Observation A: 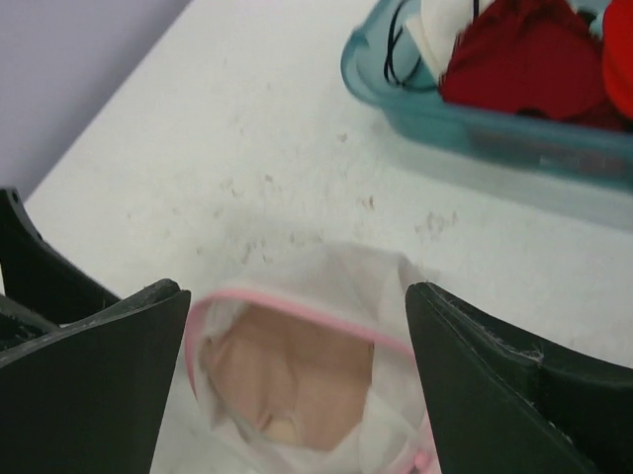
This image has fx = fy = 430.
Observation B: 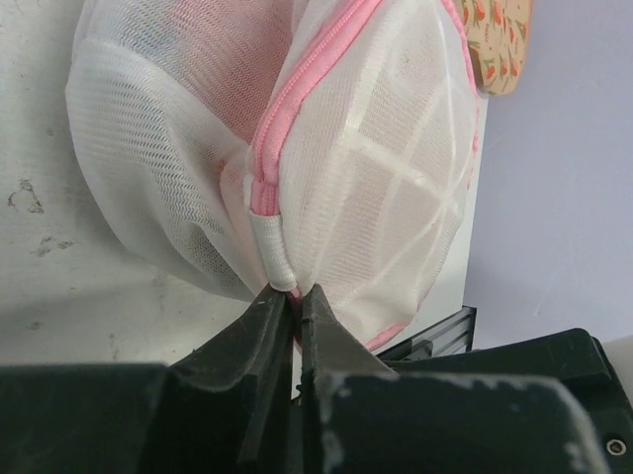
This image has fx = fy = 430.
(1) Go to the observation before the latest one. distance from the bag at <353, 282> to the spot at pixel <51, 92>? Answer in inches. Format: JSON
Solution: {"estimate_in": 25.1}
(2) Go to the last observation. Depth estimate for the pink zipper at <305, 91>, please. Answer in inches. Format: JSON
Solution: {"estimate_in": 4.5}
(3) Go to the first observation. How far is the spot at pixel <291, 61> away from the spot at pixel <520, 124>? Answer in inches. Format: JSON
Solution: {"estimate_in": 14.0}
